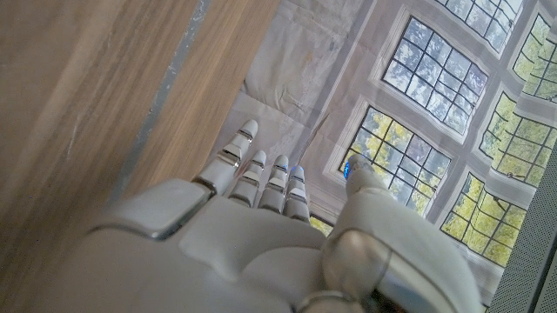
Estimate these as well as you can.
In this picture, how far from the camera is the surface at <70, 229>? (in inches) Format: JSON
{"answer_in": 6.0}
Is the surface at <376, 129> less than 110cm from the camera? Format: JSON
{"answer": true}
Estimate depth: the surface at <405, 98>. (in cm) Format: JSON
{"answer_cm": 47.5}
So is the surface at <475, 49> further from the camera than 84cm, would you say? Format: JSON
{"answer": false}
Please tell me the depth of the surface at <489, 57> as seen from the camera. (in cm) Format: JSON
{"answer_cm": 50.7}
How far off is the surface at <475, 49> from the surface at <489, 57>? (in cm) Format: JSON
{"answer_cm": 4.9}
